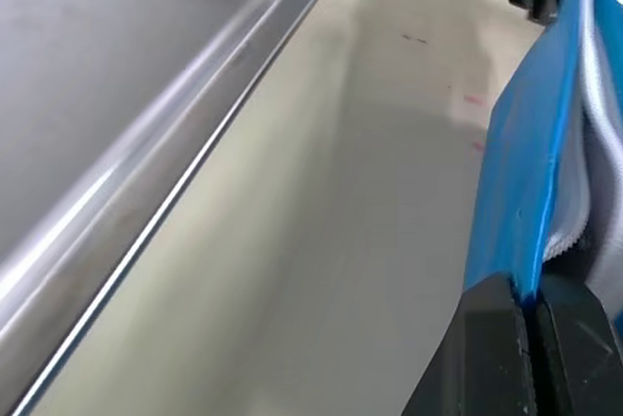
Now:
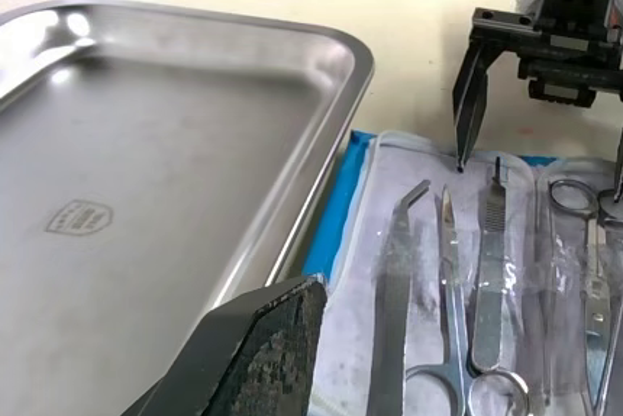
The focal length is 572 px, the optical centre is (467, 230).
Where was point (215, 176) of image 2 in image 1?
[91, 39]
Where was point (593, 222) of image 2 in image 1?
hidden
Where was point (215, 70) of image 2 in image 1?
out of view
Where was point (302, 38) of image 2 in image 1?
out of view
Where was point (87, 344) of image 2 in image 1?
out of view
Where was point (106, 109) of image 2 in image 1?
out of view
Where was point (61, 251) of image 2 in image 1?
out of view
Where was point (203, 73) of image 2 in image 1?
out of view
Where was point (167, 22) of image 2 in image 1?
out of view
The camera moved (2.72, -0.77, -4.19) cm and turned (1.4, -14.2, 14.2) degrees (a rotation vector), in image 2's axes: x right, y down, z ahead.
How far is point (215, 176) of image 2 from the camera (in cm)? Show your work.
Match in image 1: (91, 39)
Lens distortion: too large to triangulate
Estimated depth ≈ 26.1 cm
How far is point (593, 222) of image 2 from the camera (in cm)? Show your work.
Match in image 1: hidden, so can't triangulate
Estimated depth ≈ 25.1 cm
